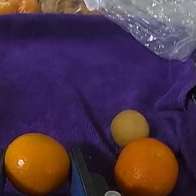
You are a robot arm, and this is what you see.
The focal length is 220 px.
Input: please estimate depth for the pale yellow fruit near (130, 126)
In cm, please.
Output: Close to 14.2 centimetres.
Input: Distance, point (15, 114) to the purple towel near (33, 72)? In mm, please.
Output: ~53 millimetres
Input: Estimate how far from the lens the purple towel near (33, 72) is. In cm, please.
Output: That's 20.0 centimetres.
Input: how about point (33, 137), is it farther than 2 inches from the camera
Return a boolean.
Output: True
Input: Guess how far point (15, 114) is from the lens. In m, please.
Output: The depth is 0.164 metres.
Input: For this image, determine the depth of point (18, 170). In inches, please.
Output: The depth is 3.7 inches.
